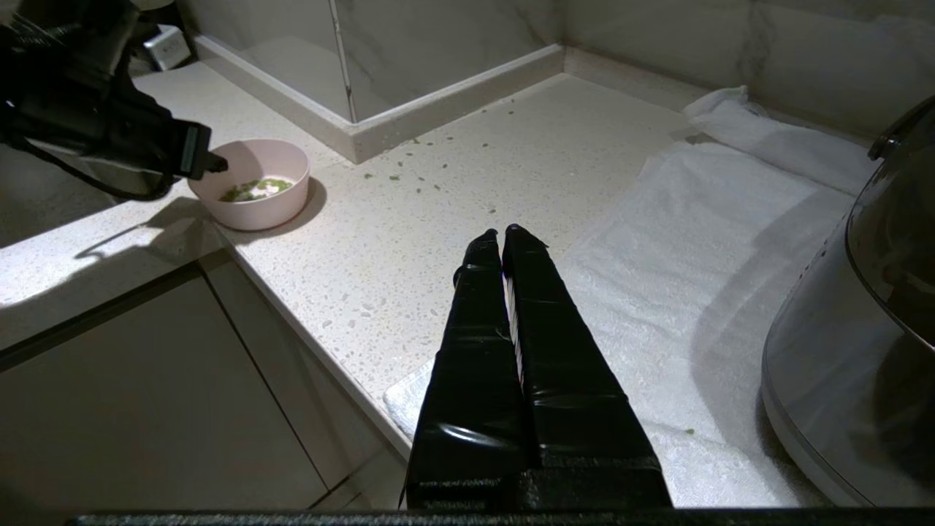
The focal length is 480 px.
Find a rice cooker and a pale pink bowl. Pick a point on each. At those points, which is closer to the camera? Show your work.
Rice cooker: at (862, 351), depth ≈ 22.9 cm
Pale pink bowl: at (251, 207), depth ≈ 46.1 cm
Compare the depths: 22.9 < 46.1
Answer: rice cooker
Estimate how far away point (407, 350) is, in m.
0.38
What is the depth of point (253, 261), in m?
0.46
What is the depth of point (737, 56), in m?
0.60
